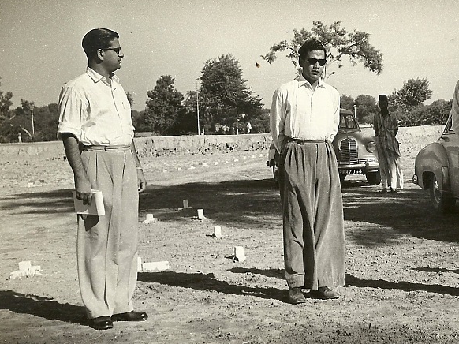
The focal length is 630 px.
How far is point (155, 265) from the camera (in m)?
6.273
